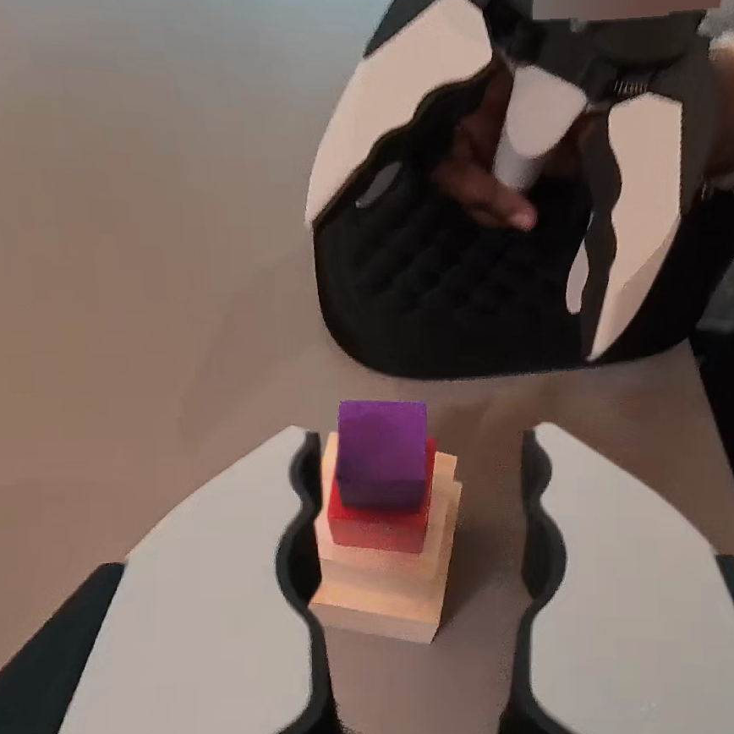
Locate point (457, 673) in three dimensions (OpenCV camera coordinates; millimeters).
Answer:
(36, 121, 247)

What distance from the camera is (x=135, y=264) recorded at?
1.143ft

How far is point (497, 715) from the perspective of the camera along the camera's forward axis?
0.781 ft

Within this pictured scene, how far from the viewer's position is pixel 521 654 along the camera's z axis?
2.88 inches

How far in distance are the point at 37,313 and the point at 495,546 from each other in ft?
0.766

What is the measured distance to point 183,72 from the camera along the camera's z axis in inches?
16.22

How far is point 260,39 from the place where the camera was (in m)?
0.424

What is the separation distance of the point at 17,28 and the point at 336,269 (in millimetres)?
247

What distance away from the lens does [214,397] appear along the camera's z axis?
311 mm

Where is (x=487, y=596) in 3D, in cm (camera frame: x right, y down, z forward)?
(5.0, 9.5, 26.2)

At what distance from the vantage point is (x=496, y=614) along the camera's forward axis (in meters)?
0.258

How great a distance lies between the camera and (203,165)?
37.9 cm

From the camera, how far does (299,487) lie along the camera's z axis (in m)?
0.110

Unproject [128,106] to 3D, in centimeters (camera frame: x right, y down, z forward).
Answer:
(-12.1, -12.9, 39.9)
